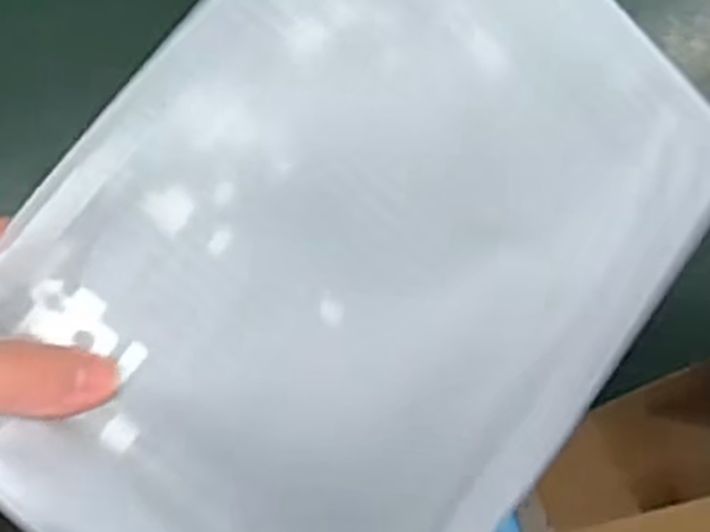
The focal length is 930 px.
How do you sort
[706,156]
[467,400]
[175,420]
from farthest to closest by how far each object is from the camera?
[706,156]
[467,400]
[175,420]

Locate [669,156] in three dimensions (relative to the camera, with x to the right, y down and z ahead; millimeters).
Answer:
(124, -43, 376)

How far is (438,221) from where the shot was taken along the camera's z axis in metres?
0.339

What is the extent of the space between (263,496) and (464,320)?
0.097 m

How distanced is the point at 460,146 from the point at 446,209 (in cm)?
2.4

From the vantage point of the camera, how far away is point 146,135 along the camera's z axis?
297mm

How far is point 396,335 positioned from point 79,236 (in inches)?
4.47

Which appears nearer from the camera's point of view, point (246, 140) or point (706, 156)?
point (246, 140)

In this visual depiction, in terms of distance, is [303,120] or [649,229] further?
[649,229]

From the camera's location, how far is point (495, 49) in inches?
13.77

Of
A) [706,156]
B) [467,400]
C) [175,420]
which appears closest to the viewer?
[175,420]

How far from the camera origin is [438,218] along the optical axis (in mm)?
339

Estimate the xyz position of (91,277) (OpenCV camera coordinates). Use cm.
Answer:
(-8.3, 0.4, 29.0)

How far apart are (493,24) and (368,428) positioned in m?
0.155

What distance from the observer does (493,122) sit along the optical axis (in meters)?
0.350

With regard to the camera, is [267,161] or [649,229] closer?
[267,161]

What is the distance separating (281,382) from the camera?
31.3 cm

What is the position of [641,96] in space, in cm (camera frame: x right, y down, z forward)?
(11.2, -6.6, 37.2)

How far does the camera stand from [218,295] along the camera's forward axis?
0.307 metres

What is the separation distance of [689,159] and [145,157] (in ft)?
0.713

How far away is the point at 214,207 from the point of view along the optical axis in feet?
1.011

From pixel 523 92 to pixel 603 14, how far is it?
0.155 ft

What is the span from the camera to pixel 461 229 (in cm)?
34.3
